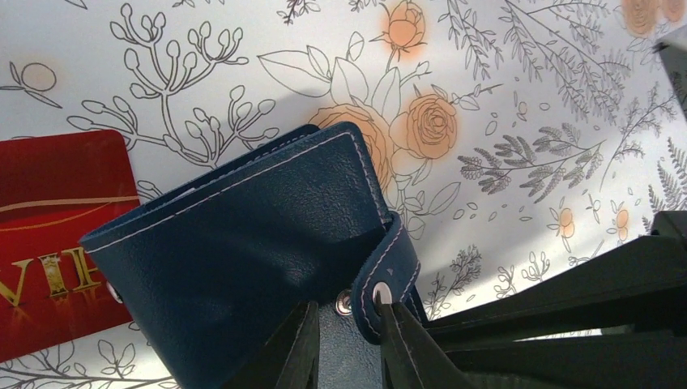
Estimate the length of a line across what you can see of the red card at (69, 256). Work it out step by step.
Real size ≈ 5.5 cm
Opposite edges: (69, 134), (69, 339)
Apparent size = 339 - 134 = 205 px
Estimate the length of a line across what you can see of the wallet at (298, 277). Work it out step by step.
Real size ≈ 7.9 cm
Opposite edges: (154, 348), (402, 226)
Apparent size = sqrt((402 - 154)^2 + (348 - 226)^2) = 276 px
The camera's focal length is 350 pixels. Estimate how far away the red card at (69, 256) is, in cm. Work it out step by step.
Distance from the camera = focal length * real size / apparent size = 350 * 5.5 / 205 = 9.4 cm
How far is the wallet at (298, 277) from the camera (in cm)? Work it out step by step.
Distance from the camera = focal length * real size / apparent size = 350 * 7.9 / 276 = 10.0 cm
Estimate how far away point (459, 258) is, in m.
0.156
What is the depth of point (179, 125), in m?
0.102
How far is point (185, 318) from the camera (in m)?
0.091
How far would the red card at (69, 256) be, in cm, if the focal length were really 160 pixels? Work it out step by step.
Distance from the camera = focal length * real size / apparent size = 160 * 5.5 / 205 = 4.3 cm
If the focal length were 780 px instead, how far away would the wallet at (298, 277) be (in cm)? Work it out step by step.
Distance from the camera = focal length * real size / apparent size = 780 * 7.9 / 276 = 22.3 cm
